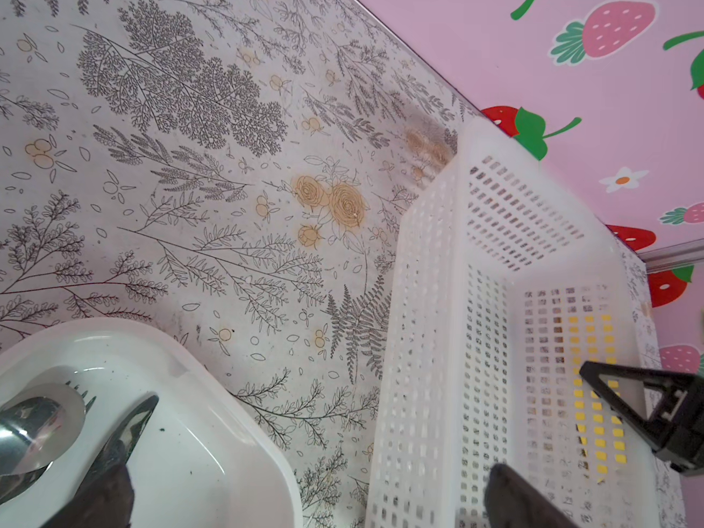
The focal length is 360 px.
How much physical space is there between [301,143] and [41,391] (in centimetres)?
25.3

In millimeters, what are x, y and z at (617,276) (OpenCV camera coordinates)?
(273, 14, 410)

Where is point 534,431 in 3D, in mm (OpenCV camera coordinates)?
(192, 168, 403)

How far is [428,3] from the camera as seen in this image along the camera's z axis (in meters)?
0.456

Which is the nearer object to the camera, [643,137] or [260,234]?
[260,234]

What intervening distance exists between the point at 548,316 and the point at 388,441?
26.6cm

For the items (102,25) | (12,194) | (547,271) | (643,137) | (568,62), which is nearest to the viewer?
(12,194)

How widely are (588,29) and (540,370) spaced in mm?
381

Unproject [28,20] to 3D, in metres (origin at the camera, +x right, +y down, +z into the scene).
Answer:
(-0.207, -0.146, 0.213)

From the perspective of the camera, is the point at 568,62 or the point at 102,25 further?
the point at 568,62

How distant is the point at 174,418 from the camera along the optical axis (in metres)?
0.210

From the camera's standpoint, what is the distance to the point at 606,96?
547mm

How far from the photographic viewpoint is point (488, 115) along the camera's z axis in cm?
58.9

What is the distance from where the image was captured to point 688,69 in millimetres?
507

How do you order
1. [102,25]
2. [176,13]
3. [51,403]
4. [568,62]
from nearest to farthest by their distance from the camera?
[51,403], [102,25], [176,13], [568,62]

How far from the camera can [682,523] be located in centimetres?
62.8

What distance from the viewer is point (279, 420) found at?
0.253 metres

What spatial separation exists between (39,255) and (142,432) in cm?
11.3

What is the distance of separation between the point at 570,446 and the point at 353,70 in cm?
42.1

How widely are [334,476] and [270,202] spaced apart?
206mm

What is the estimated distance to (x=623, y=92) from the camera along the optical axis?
53.9cm

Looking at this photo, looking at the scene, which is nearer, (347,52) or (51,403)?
(51,403)

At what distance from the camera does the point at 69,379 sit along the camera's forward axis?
178mm
